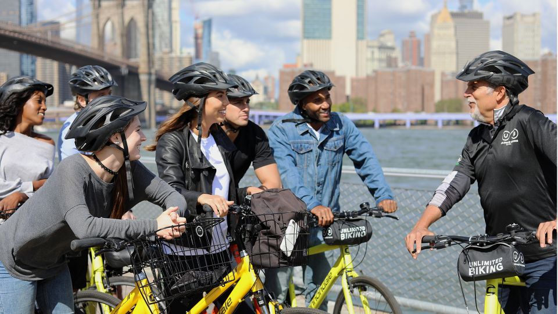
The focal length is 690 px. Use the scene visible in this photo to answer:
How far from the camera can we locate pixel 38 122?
12.8 ft

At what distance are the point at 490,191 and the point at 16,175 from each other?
2.48m

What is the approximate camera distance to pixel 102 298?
3.27 m

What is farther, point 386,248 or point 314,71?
point 386,248

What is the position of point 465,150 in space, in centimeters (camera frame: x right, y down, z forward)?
(80, -3, 293)

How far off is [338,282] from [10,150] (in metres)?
3.63

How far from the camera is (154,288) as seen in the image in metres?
3.08

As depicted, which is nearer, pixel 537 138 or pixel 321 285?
pixel 537 138

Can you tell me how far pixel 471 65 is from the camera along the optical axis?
2.86 m

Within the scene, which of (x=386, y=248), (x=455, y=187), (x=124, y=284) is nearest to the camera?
(x=455, y=187)

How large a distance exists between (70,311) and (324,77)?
80.1 inches

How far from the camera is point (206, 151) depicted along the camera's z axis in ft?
10.6

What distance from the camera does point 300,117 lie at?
4.16 metres

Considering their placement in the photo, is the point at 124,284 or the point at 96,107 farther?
the point at 124,284

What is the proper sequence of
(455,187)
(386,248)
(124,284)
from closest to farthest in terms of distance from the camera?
(455,187) < (124,284) < (386,248)

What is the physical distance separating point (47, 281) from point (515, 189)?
76.8 inches

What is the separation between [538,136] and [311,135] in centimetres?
167

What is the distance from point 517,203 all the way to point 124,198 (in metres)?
1.56

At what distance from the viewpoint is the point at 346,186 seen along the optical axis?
5.77m

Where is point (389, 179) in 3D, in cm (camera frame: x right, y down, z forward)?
(473, 96, 2930)

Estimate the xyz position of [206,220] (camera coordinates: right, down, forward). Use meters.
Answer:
(-0.27, 0.23, 2.50)

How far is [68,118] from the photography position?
4.43 m

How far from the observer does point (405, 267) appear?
9.55 meters
